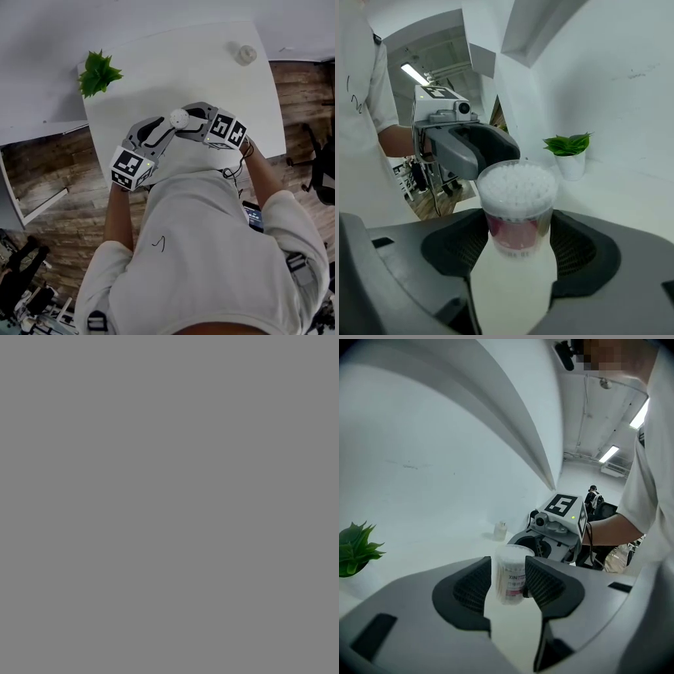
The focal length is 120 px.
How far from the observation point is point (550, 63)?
41.0 cm

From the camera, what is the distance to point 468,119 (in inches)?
6.91

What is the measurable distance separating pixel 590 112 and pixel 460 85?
16.129 feet

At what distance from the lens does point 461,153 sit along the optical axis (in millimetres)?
95

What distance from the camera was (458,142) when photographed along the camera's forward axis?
0.356ft

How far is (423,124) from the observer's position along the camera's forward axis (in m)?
0.128

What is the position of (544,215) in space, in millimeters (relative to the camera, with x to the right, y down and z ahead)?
(25, 33, 74)

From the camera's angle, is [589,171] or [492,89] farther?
[492,89]

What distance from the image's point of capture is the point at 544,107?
637 mm

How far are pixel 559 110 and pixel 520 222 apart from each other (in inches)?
23.70

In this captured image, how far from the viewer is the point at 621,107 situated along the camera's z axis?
217 millimetres

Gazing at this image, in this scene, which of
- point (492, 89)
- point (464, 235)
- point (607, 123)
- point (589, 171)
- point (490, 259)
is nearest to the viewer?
point (464, 235)

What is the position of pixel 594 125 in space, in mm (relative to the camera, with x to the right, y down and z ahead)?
(328, -152, 345)

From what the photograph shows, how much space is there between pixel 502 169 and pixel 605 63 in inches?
17.09

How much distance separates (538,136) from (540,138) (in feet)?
0.064

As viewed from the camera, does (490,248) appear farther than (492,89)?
No

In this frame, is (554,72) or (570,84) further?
(554,72)

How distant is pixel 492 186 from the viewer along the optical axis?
0.081 metres

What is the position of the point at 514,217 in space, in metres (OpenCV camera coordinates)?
(0.005, 0.031, 0.070)

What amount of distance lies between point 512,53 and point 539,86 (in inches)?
12.09

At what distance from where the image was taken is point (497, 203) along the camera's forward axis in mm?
72

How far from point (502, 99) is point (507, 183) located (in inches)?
38.09

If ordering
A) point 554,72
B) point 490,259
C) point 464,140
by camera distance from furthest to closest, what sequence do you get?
point 554,72
point 490,259
point 464,140
